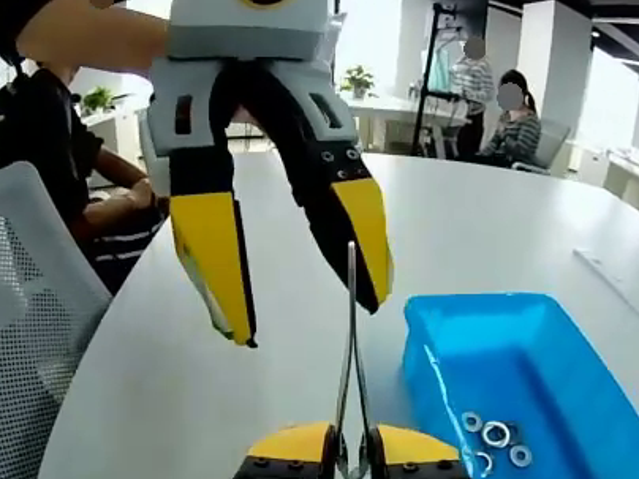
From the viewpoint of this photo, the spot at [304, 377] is 21 centimetres away.
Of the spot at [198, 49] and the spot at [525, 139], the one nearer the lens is the spot at [198, 49].
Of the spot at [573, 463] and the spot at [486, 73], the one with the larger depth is the spot at [486, 73].
